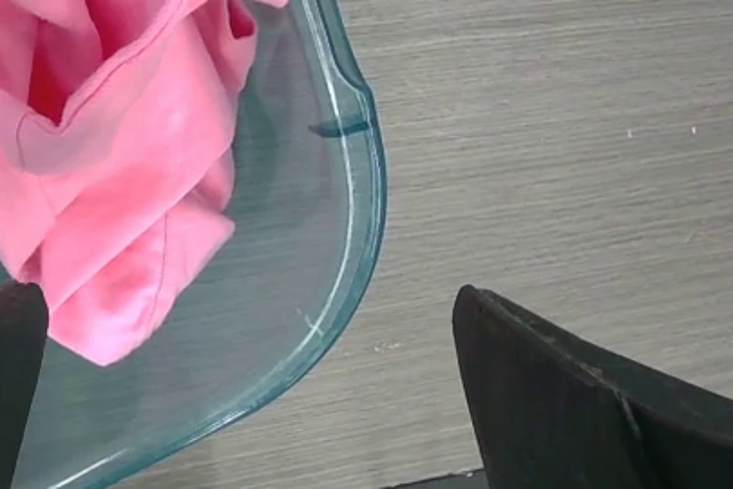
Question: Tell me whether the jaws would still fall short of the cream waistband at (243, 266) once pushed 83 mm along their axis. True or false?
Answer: This image doesn't seem to have a cream waistband in it.

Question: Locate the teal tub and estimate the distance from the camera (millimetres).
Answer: (357, 158), 208 mm

